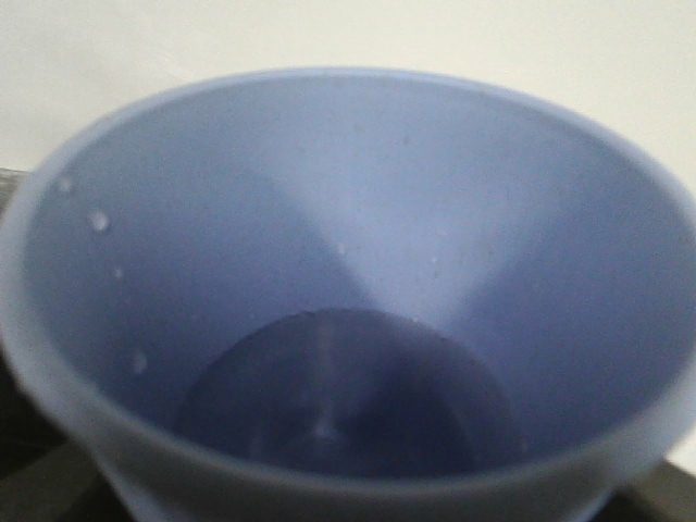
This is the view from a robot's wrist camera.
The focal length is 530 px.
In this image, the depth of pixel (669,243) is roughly three inches.
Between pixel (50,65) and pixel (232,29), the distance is six inches.
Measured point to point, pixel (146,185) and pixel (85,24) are fifteen inches apart.
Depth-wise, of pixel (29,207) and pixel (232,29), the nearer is pixel (29,207).
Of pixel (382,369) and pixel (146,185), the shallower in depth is pixel (146,185).
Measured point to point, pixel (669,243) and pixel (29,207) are three inches apart.
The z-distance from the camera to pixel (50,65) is sixteen inches.
